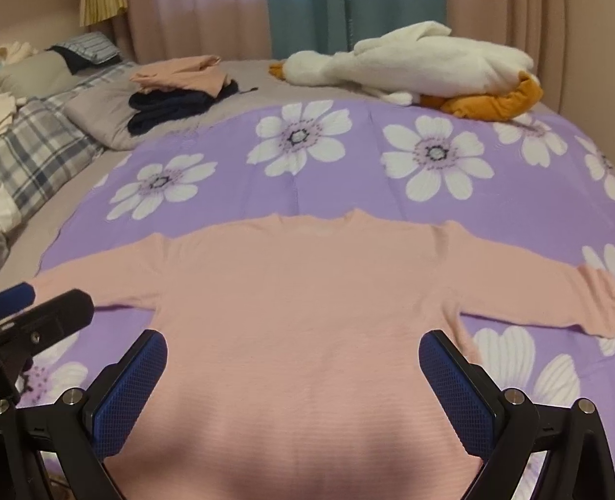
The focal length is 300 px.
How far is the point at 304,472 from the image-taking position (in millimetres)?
204

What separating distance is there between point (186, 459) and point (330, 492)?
0.13 meters

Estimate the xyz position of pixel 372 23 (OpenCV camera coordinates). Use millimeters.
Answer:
(300, -1003, 1045)

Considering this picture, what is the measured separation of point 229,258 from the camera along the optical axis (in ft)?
1.33

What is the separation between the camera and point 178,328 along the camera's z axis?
321 millimetres

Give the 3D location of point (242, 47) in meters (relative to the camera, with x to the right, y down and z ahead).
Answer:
(-0.311, -1.001, 1.230)

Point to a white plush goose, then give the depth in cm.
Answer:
(418, 61), 57.0 cm

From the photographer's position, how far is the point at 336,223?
1.466 feet

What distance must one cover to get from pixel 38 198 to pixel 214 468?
0.83 m

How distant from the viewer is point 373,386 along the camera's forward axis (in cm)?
26.1

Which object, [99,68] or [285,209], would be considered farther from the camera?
[99,68]

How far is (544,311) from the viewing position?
0.963 feet

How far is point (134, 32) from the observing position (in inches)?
43.95

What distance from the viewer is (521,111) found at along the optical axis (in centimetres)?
51.8

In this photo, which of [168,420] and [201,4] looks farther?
[201,4]

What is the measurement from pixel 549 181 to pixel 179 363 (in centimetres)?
73.1

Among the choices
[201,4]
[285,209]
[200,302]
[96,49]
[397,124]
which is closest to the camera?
[200,302]

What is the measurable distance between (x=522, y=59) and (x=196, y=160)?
2.834ft
